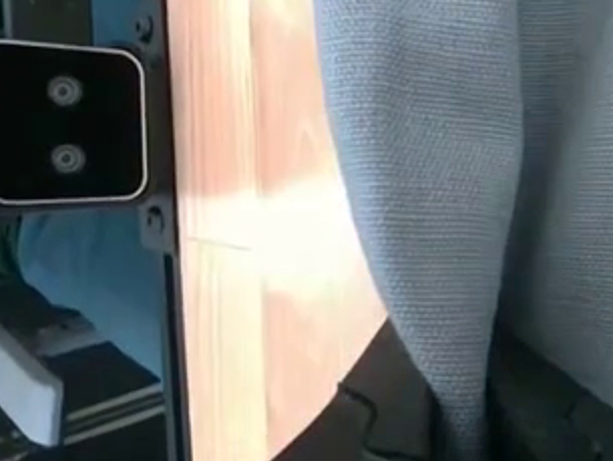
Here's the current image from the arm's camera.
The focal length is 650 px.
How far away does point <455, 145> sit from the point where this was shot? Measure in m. roughly 0.078 metres
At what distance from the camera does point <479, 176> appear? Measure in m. roughly 0.079 metres
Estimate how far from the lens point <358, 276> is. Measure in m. roughly 0.137 metres
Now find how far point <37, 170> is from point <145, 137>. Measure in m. roughly 0.029 metres
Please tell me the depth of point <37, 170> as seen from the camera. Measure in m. roughly 0.180 metres
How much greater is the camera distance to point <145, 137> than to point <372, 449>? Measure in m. roughly 0.130 metres
